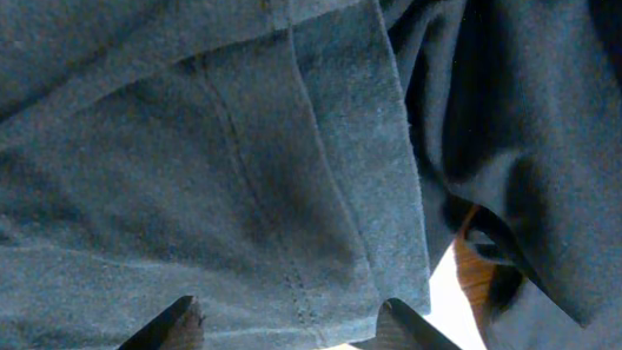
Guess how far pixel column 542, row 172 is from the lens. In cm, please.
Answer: 10.8cm.
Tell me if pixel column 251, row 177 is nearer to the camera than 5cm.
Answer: No.
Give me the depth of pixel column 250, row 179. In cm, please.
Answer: 11.6cm.
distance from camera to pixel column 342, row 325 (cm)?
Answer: 14.0cm.
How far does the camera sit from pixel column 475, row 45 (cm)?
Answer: 10.7cm.
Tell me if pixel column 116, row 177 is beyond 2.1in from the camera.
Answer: Yes.
